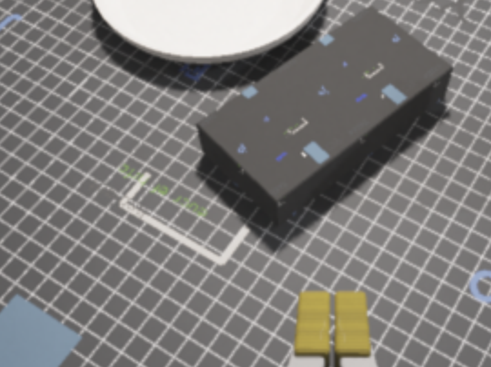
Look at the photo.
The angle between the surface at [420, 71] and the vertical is 90°.
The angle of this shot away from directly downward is 33°.
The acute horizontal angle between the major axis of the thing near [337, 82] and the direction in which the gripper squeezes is 43°.
